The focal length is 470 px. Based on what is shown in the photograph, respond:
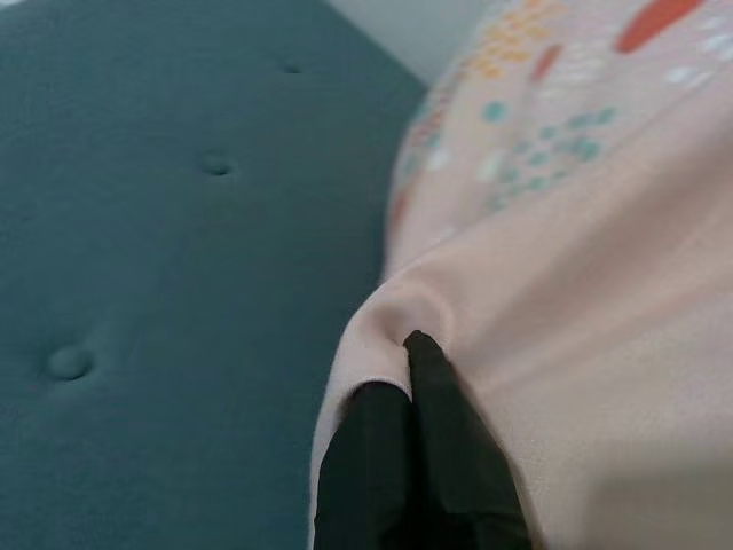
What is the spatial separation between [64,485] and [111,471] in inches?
0.85

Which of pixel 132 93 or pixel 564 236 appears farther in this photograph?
pixel 132 93

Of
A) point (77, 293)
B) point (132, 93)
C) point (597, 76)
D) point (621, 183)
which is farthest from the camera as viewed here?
point (132, 93)

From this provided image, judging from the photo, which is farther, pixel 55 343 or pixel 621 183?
pixel 55 343

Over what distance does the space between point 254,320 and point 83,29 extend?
302 mm

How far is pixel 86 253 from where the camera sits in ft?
1.000

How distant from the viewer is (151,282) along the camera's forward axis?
0.318 m

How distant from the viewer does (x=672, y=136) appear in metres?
0.093

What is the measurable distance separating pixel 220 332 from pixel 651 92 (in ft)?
0.935

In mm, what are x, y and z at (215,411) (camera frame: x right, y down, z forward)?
(-98, 87, 298)

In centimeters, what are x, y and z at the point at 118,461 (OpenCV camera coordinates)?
(-14.0, 10.3, 25.9)

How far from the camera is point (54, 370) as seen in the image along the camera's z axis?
0.263 metres

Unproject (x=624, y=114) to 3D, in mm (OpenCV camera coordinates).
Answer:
(69, -44, 124)

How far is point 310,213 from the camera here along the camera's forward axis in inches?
16.82

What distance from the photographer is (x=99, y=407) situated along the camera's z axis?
0.266 m

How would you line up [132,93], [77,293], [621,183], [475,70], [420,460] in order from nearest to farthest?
[420,460] < [621,183] < [475,70] < [77,293] < [132,93]

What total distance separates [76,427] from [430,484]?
262mm

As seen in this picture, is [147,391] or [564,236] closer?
[564,236]

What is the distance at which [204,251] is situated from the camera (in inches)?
13.85

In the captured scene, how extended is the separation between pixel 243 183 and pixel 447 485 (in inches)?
14.91

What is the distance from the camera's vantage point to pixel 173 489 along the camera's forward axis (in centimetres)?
26.6

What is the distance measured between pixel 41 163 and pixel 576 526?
0.378m

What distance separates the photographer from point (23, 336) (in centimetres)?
26.4
